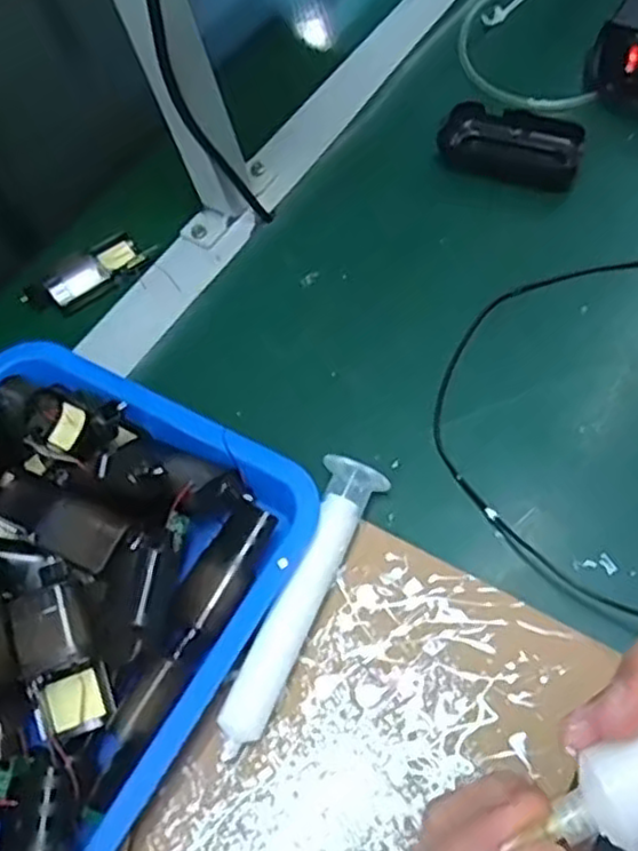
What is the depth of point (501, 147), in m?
0.593
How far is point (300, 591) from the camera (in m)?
0.417
